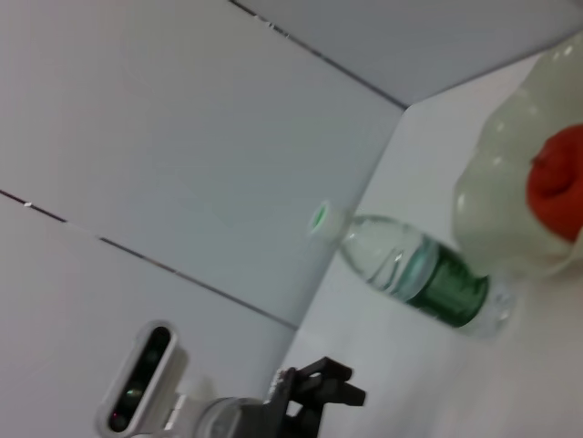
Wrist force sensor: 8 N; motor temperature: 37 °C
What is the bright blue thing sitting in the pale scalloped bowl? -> The thing in the bowl is red-orange, not blue.
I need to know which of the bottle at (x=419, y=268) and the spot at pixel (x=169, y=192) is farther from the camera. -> spot at pixel (x=169, y=192)
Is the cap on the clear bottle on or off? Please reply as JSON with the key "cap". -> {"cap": "on"}
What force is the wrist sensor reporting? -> The wrist sensor is reporting a force of 8 N.
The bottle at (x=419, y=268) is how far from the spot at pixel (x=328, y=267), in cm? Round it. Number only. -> 46
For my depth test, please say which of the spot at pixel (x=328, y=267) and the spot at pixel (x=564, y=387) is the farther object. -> spot at pixel (x=328, y=267)
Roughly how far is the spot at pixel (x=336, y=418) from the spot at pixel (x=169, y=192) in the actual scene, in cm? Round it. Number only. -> 41
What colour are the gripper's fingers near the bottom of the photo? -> Black
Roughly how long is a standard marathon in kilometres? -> About 42 km
